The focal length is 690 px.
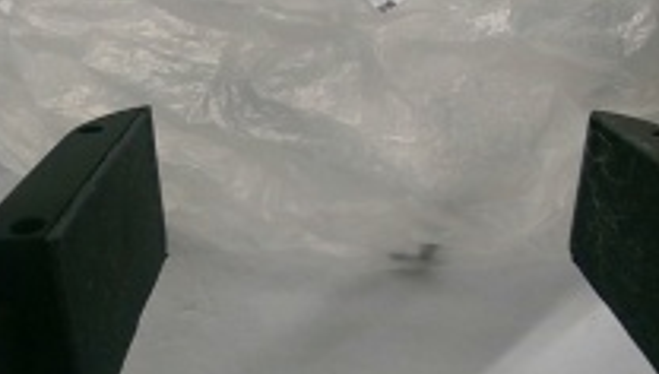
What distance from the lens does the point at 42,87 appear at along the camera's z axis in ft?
0.472

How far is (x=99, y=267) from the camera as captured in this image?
8.3cm

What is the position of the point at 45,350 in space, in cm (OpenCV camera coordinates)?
(-3.1, 1.8, 7.5)

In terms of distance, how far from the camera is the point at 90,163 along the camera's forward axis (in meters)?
0.086

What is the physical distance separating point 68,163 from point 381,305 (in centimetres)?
9.3

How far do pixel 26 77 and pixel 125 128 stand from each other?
6.1 centimetres

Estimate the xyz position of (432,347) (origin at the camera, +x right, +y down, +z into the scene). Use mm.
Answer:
(23, 36, 157)

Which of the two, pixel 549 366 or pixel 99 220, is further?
pixel 549 366

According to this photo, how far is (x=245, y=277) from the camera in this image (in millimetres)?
162

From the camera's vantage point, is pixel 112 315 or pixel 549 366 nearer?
pixel 112 315

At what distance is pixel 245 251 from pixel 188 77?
4.1 cm

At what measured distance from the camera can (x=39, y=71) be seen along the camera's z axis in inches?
5.66

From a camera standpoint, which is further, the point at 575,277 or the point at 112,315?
the point at 575,277

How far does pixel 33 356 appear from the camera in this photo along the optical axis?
0.076m

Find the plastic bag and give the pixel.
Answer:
[362,64]

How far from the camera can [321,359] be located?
5.99 inches

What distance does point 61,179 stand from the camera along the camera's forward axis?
8.3 centimetres
